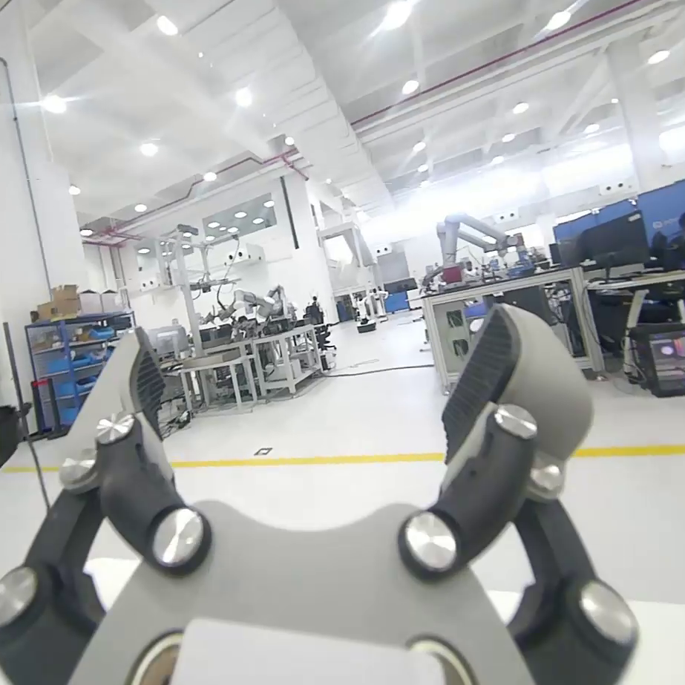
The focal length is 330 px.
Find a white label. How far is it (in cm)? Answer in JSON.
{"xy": [234, 672], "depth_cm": 4.2}
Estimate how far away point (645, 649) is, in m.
0.302
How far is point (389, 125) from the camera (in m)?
5.948
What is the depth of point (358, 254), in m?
6.453
